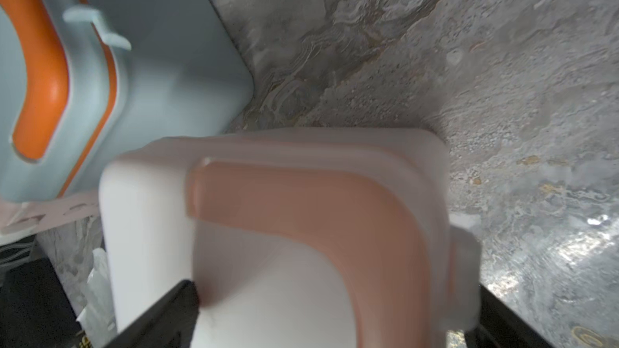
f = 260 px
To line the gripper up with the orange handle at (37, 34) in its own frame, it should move 156 mm to the left and 75 mm up.
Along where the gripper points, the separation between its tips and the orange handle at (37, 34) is 84 mm.
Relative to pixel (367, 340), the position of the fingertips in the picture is higher.
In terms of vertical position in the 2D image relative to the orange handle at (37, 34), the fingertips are further down.
